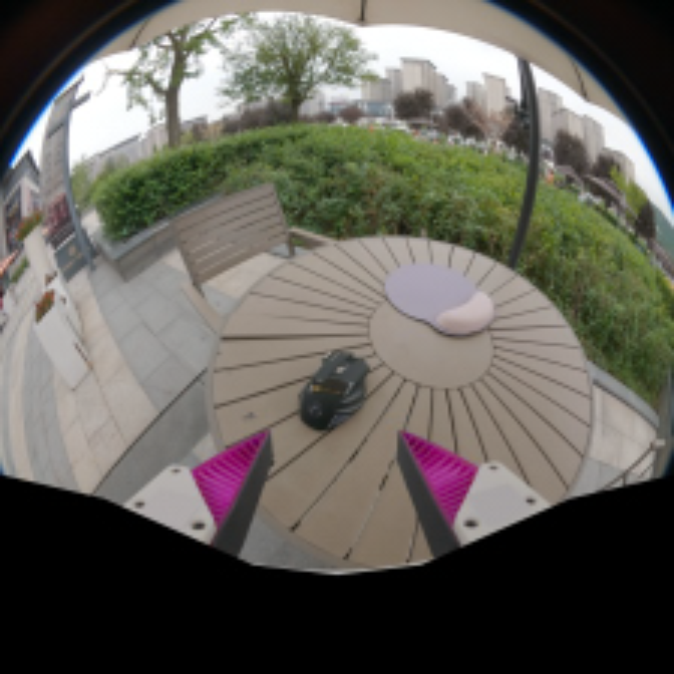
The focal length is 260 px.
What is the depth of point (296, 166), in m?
2.281
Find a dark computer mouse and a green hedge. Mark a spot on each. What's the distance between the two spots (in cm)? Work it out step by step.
Dark computer mouse: pixel (335, 392), depth ≈ 34.5 cm
Green hedge: pixel (332, 182), depth ≈ 209.5 cm
Gap in the image plane ≈ 147.0 cm
Depth gap = 209.5 - 34.5 = 175.0 cm
Distance = √(gap in the image plane² + depth gap²) = √(147.0² + 175.0²) = 228.5 cm
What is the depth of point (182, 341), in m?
1.565
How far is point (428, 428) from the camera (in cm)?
34.2
